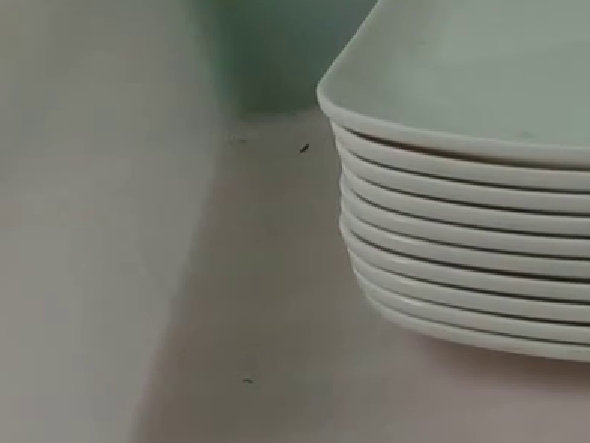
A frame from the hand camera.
Between the surface at 119,53 and the surface at 467,361, the object deeper in the scene is the surface at 119,53.
As the crow flies, the surface at 15,320 to the surface at 119,53 is 5.8 inches.
In camera coordinates, the surface at 398,385 has a depth of 16.6 inches.
The depth of the surface at 497,347 is 15.5 inches.
The picture puts the surface at 365,382 at a depth of 16.8 inches.
The camera sees the surface at 15,320 at a depth of 14.9 inches.
The surface at 194,230 lies at roughly 21.0 inches from the camera.
The Euclidean distance from the surface at 467,361 to the surface at 194,230 measures 5.8 inches.
